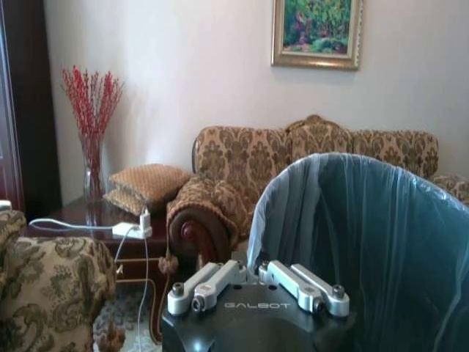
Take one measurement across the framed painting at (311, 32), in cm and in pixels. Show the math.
Real span: about 78.8 cm
Edges: (272, 30), (359, 35)
Span in pixels = sqrt((359 - 272)^2 + (35 - 30)^2) = 87 px
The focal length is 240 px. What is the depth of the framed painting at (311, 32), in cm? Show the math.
Distance = focal length * real span / span in pixels = 240 * 78.8 / 87 = 217.4 cm
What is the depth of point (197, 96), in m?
2.03
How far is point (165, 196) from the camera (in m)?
1.58
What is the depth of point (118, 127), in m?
1.98
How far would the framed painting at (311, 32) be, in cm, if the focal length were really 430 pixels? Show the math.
Distance = focal length * real span / span in pixels = 430 * 78.8 / 87 = 389.5 cm
